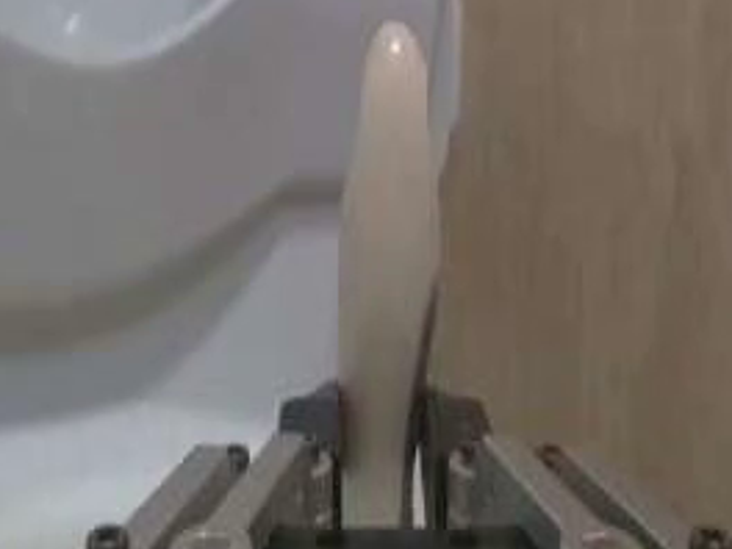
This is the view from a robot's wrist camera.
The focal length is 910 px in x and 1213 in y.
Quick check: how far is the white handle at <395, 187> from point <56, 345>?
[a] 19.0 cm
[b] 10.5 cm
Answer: [a] 19.0 cm
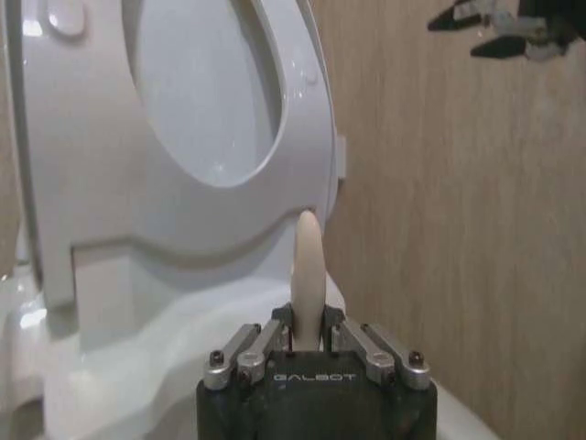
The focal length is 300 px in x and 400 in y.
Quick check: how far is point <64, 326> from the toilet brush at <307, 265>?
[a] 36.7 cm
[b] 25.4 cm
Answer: [b] 25.4 cm
